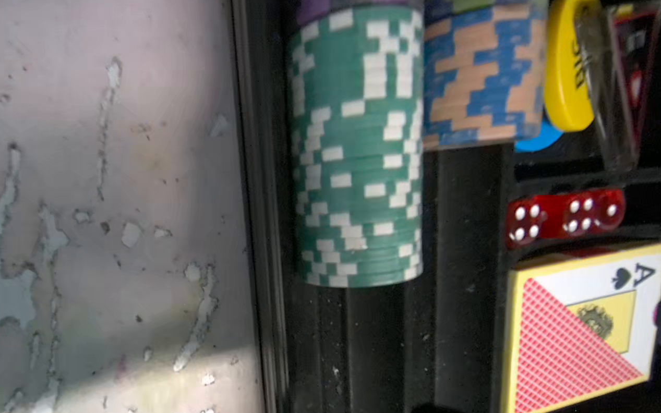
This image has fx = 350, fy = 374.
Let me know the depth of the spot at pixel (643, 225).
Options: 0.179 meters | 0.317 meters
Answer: 0.179 meters
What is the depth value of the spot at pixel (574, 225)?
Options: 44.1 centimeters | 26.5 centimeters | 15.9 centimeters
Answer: 15.9 centimeters
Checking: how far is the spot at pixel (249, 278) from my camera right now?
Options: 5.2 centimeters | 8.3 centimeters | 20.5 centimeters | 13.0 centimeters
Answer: 13.0 centimeters
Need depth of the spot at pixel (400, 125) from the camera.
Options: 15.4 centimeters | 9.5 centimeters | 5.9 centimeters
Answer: 9.5 centimeters
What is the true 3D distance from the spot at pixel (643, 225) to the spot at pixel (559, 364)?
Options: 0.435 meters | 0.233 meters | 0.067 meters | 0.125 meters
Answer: 0.067 meters
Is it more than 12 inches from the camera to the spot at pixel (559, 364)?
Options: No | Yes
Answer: No
